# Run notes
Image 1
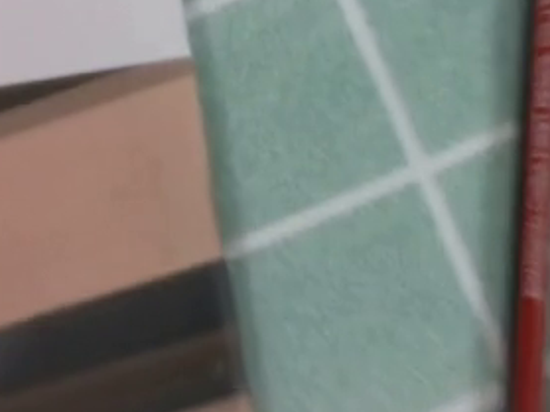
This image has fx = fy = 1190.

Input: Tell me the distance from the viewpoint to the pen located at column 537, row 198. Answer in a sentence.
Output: Measured from the camera, the pen located at column 537, row 198 is 19.1 centimetres away.
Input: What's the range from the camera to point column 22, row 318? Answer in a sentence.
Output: Relative to the camera, point column 22, row 318 sits at a depth of 19.7 centimetres.
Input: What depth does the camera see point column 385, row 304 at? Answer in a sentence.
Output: The distance from the camera to point column 385, row 304 is 19.5 centimetres.
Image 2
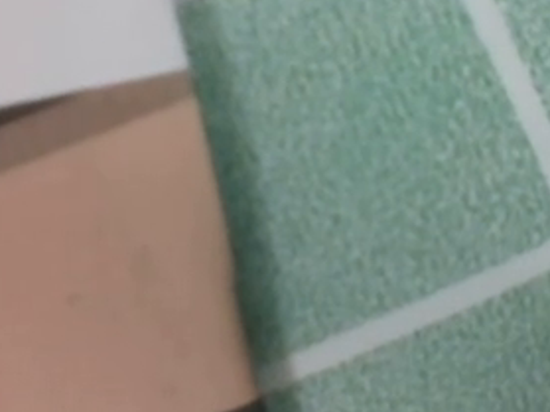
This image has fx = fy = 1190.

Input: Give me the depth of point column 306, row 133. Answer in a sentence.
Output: The camera sees point column 306, row 133 at a depth of 11.4 centimetres.
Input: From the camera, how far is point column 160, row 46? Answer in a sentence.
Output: The range from the camera to point column 160, row 46 is 11.1 centimetres.
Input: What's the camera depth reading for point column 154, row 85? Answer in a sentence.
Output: The z-distance from the camera to point column 154, row 85 is 11.2 centimetres.
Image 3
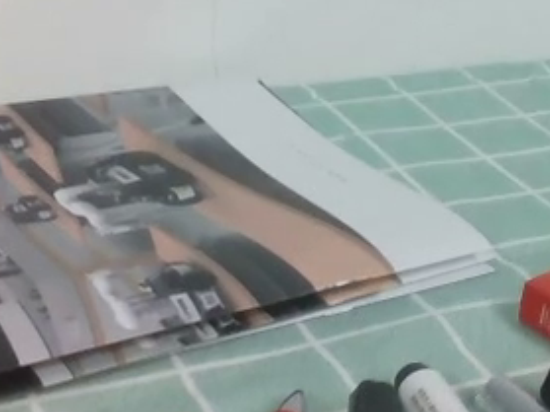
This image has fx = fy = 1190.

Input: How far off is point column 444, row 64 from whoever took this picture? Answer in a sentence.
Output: Along the camera's viewing axis, point column 444, row 64 is 68.5 centimetres out.
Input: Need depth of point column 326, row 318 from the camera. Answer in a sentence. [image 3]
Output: The z-distance from the camera to point column 326, row 318 is 43.7 centimetres.
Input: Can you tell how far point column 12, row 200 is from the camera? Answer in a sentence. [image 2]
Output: The z-distance from the camera to point column 12, row 200 is 11.5 centimetres.
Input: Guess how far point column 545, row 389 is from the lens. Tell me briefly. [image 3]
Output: The depth of point column 545, row 389 is 39.0 centimetres.
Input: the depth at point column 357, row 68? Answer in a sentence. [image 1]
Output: From the look of it, point column 357, row 68 is 19.5 centimetres from the camera.
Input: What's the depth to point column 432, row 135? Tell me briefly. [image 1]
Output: Point column 432, row 135 is at a depth of 19.4 centimetres.
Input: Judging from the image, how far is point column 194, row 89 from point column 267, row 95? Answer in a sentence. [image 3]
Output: The 3D distance between point column 194, row 89 and point column 267, row 95 comes to 3.8 centimetres.
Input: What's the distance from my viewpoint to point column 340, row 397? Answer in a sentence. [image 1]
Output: Relative to the camera, point column 340, row 397 sits at a depth of 19.6 centimetres.
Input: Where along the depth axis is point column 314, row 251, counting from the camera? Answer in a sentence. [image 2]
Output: The z-distance from the camera to point column 314, row 251 is 11.6 centimetres.
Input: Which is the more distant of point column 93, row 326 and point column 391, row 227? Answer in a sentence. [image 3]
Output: Measured from the camera, the farther of point column 93, row 326 and point column 391, row 227 is point column 391, row 227.
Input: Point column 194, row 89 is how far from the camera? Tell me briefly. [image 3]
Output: The depth of point column 194, row 89 is 62.6 centimetres.
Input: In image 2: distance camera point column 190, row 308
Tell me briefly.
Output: The depth of point column 190, row 308 is 11.6 centimetres.
